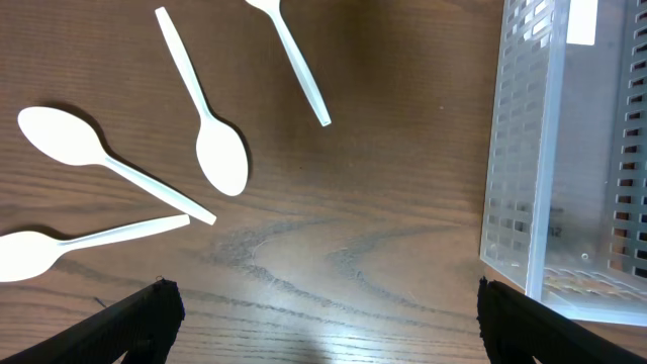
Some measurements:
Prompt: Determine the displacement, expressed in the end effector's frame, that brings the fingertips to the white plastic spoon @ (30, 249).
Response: Left 0.245 m / down 0.095 m / forward 0.146 m.

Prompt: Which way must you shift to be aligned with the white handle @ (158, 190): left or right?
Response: left

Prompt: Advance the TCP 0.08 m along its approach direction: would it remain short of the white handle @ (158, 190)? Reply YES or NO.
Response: YES.

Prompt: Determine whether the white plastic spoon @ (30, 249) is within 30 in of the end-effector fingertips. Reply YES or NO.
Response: YES.

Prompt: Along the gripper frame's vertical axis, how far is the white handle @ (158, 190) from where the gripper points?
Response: Down 0.053 m.

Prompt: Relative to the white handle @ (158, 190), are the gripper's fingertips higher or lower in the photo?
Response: Lower.

